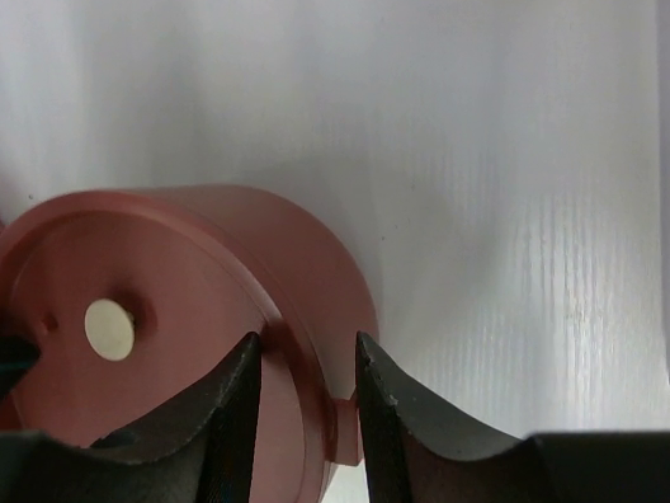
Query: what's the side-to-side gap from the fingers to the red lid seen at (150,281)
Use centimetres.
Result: 5.0 centimetres to the left
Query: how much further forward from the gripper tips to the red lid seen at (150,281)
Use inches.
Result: ~0.9 inches
